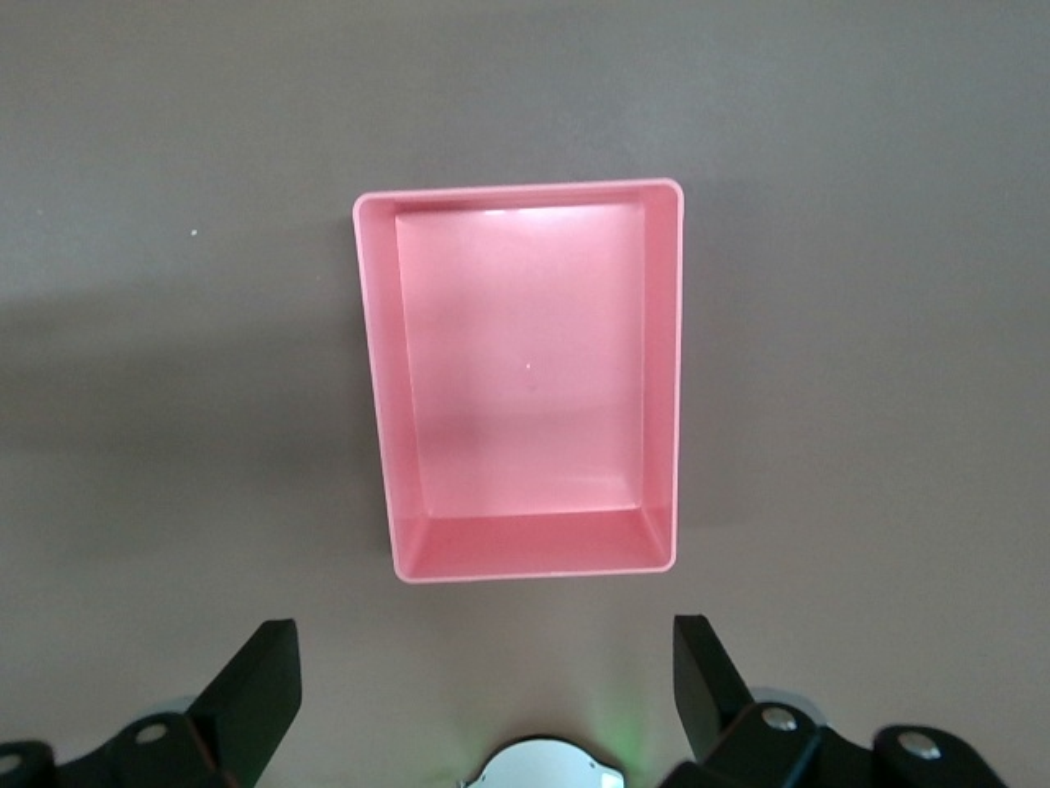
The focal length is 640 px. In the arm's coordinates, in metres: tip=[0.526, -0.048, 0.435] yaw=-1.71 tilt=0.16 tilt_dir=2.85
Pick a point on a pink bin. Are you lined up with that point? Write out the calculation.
Pink bin: pixel (522, 304)
Where the gripper would land: (522, 334)
Offset right in the picture ~ 0.000 m
Offset up in the picture ~ 0.027 m
Picture right, in the arm's axes = (cos(yaw), sin(yaw)) = (cos(-1.71), sin(-1.71)) = (-0.139, -0.990)
Picture up, in the arm's axes = (-sin(yaw), cos(yaw)) = (0.990, -0.139)
Move = offset right * picture right + offset up * picture up = 0.000 * (-0.139, -0.990) + 0.027 * (0.990, -0.139) = (0.027, -0.004) m
Goal = tip + move = (0.526, -0.048) + (0.027, -0.004) = (0.553, -0.052) m
Length of the move = sqrt(0.027**2 + (-0.004)**2) = 0.027 m
Lined up (within 0.02 m)? 0.027 >= 0.02, so no
